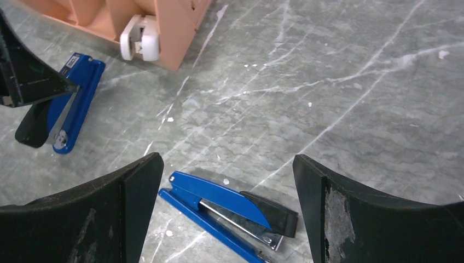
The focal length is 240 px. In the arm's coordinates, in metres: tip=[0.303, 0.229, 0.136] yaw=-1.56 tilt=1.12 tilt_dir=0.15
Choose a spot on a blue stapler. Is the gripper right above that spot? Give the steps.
Blue stapler: pixel (208, 202)
Going straight down, the gripper lands at: (262, 172)
Error right in the picture ≈ -0.055 m
Error up in the picture ≈ -0.033 m
Picture right, in the arm's axes = (cos(yaw), sin(yaw)) = (cos(-1.56), sin(-1.56)) = (0.011, -1.000)
Picture up, in the arm's axes = (-sin(yaw), cos(yaw)) = (1.000, 0.011)
Move = error right * picture right + error up * picture up = -0.055 * (0.011, -1.000) + (-0.033) * (1.000, 0.011) = (-0.034, 0.055) m
Target = tip + move = (0.303, 0.229) + (-0.034, 0.055) = (0.269, 0.284) m
Length of the move = sqrt((-0.034)^2 + 0.055^2) = 0.065 m
Lined up (within 0.02 m)? 0.065 >= 0.02, so no
